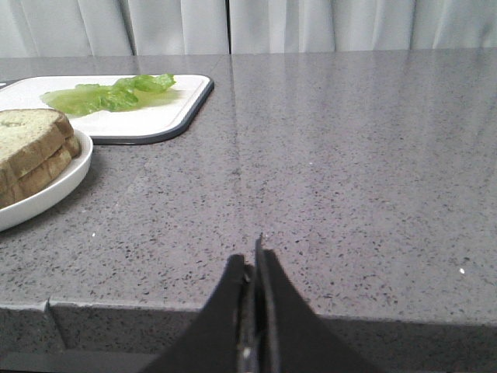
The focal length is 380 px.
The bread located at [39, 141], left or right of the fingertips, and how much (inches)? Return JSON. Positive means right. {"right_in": -6.5}
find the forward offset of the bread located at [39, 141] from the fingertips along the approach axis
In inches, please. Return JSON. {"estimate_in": 7.6}
